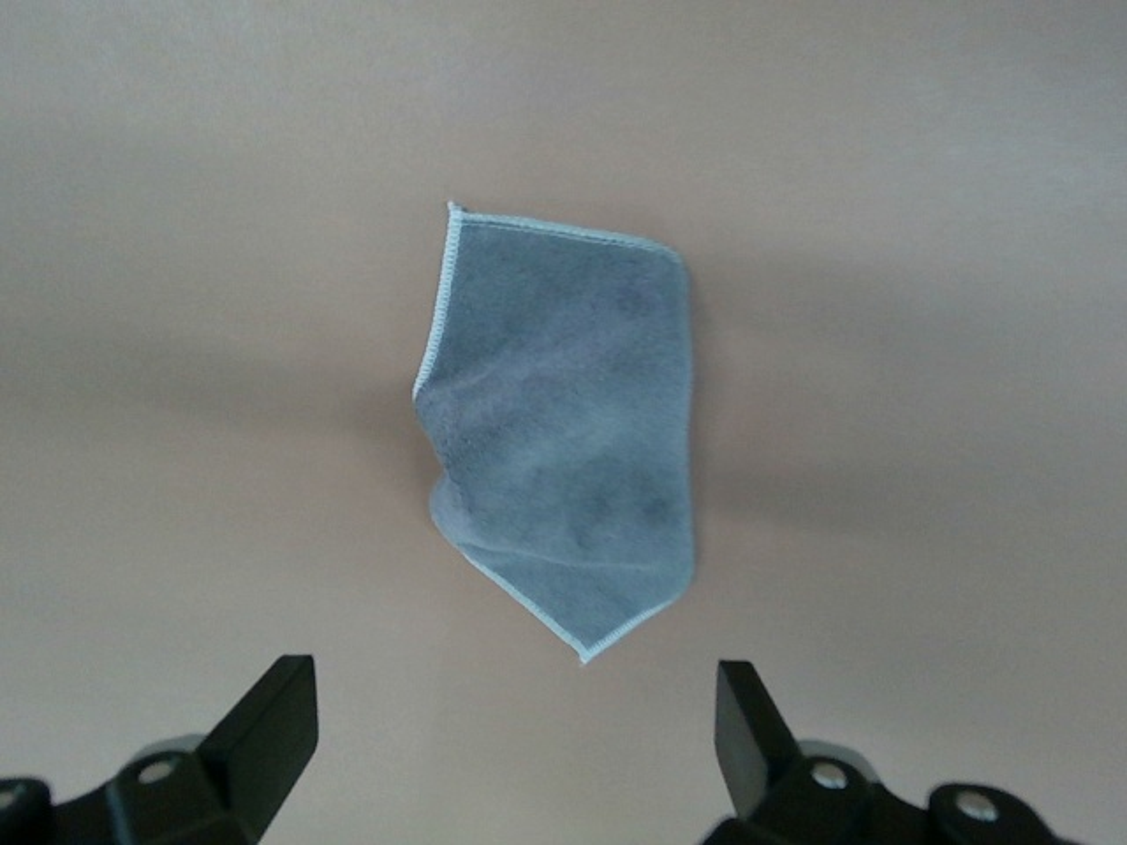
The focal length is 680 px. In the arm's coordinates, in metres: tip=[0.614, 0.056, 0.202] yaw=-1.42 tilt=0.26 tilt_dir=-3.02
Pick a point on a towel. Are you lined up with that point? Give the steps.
Towel: pixel (553, 382)
Spot straight below the gripper: (544, 410)
Offset right in the picture ≈ 0.005 m
Offset up in the picture ≈ 0.013 m
Picture right, in the arm's axes = (cos(yaw), sin(yaw)) = (cos(-1.42), sin(-1.42)) = (0.150, -0.989)
Picture up, in the arm's axes = (-sin(yaw), cos(yaw)) = (0.989, 0.150)
Move = offset right · picture right + offset up · picture up = 0.005 · (0.150, -0.989) + 0.013 · (0.989, 0.150) = (0.014, -0.003) m
New position = tip + move = (0.614, 0.056) + (0.014, -0.003) = (0.628, 0.053) m
Length of the move = √(0.014² + (-0.003)²) = 0.014 m
Lined up (within 0.02 m)? 0.014 < 0.02, so yes
